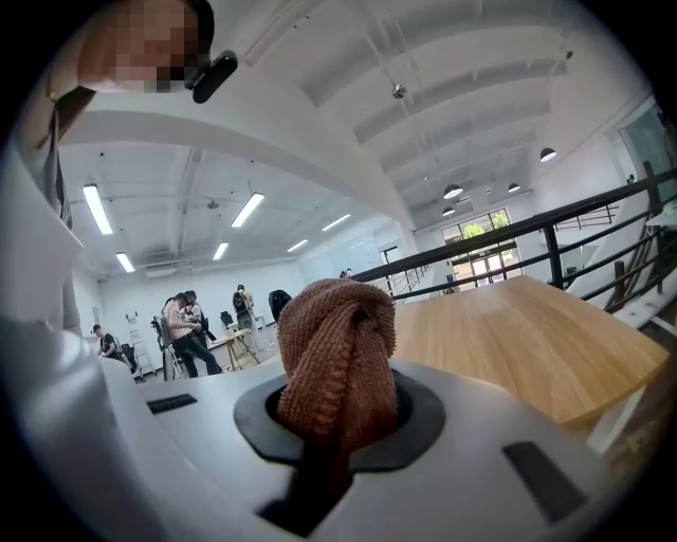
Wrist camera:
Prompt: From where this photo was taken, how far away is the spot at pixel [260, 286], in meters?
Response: 6.895 meters

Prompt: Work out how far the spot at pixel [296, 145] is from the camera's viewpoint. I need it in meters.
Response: 1.250 meters

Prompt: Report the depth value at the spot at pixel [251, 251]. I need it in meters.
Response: 6.428 meters

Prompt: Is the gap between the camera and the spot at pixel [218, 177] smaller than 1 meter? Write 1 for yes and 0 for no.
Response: 0

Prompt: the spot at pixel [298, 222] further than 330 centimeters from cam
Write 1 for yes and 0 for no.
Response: 1

